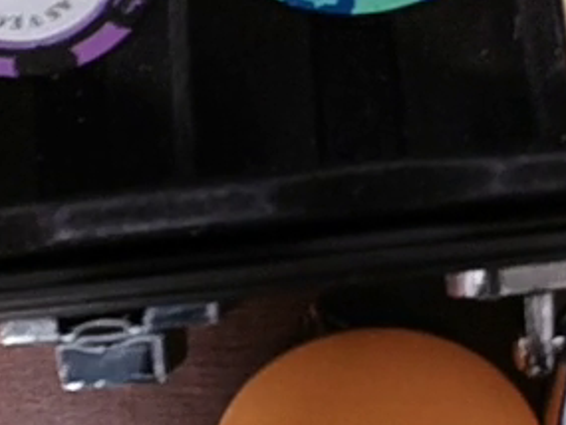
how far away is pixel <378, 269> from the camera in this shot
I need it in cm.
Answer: 6.7 centimeters, roughly.
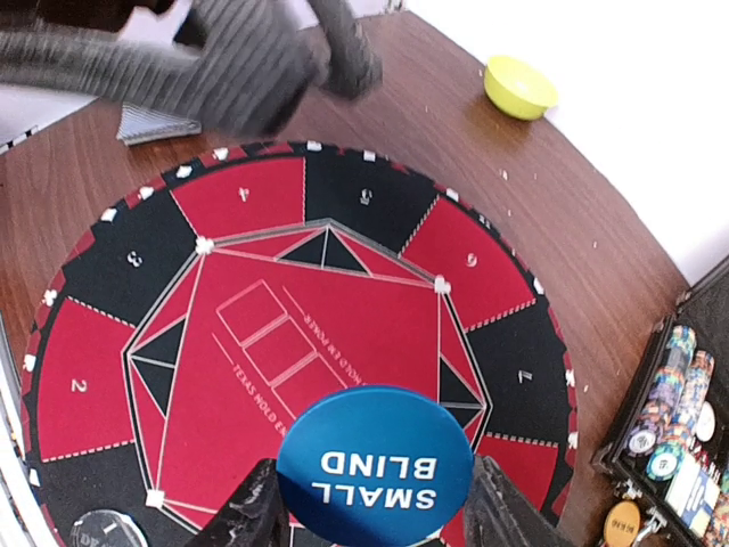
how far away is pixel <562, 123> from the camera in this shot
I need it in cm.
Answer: 49.9 centimeters, roughly.
